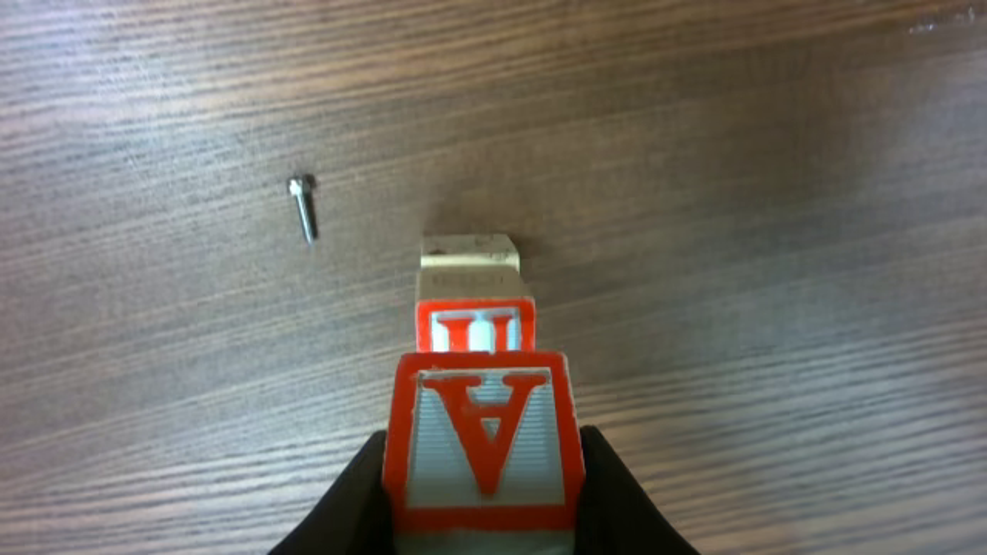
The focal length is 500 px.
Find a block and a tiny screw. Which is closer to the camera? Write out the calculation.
Block: pixel (485, 472), depth ≈ 7.7 cm
Tiny screw: pixel (299, 185), depth ≈ 16.5 cm
Comparison: 7.7 < 16.5
Closer: block
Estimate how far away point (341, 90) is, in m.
0.16
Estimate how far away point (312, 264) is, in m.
0.18
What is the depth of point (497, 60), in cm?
16.5
